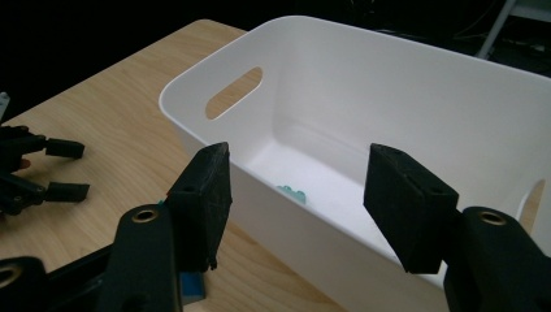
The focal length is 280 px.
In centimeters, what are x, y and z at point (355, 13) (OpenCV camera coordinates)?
(45.4, -80.0, 158.2)

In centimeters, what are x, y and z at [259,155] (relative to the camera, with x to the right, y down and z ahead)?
(-1.9, 0.0, 35.5)

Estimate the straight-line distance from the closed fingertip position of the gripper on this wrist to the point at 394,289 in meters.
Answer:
0.087

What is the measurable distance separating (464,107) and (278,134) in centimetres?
20.6

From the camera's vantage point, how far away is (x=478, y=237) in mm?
61

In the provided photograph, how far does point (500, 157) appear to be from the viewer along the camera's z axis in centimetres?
23.1

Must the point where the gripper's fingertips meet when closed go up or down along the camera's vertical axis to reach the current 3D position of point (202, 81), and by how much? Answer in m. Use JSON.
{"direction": "up", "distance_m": 0.073}

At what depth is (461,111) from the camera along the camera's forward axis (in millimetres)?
239

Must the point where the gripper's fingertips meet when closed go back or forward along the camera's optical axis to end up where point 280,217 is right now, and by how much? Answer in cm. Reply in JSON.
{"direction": "forward", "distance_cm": 6.5}

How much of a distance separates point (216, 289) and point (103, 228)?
0.507 ft

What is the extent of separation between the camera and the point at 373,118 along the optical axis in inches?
12.01

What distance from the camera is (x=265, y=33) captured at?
0.283 m

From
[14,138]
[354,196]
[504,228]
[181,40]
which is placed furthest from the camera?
[181,40]

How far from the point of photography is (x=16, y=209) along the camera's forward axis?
28.2 centimetres

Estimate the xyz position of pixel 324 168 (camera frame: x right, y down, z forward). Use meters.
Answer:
(0.059, 0.015, 0.338)

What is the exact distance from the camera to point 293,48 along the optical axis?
308mm

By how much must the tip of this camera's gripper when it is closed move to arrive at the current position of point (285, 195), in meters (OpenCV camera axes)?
(-0.003, 0.014, 0.036)

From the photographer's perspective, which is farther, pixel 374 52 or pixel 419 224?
pixel 374 52

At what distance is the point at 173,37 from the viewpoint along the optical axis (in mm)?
608

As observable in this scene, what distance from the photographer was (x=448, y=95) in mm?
239

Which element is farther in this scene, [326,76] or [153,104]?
[153,104]

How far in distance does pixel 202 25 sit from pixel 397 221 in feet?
2.184

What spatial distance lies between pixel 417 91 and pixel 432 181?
0.691 feet

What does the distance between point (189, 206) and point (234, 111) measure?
23.6cm

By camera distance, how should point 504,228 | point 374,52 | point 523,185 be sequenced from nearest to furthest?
point 504,228
point 523,185
point 374,52

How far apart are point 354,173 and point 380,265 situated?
20.1 cm
